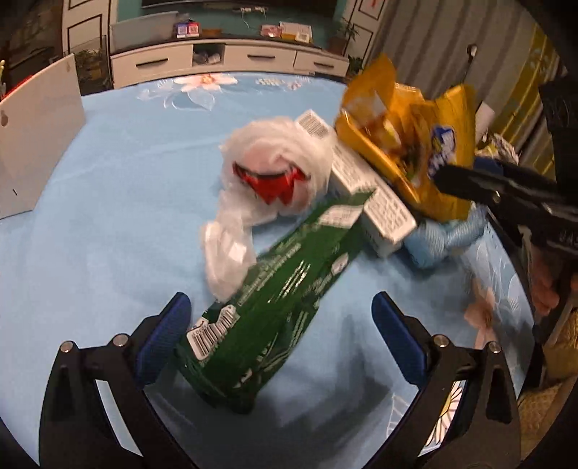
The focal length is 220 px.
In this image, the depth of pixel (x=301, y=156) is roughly 12.4 centimetres.
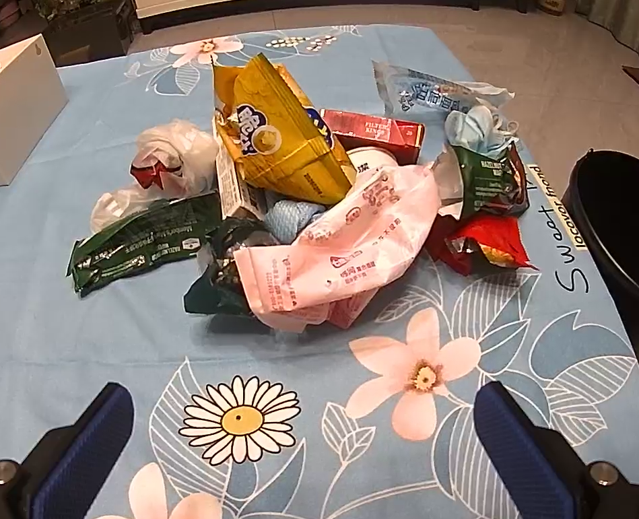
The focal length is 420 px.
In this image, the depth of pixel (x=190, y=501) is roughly 20.7 centimetres.
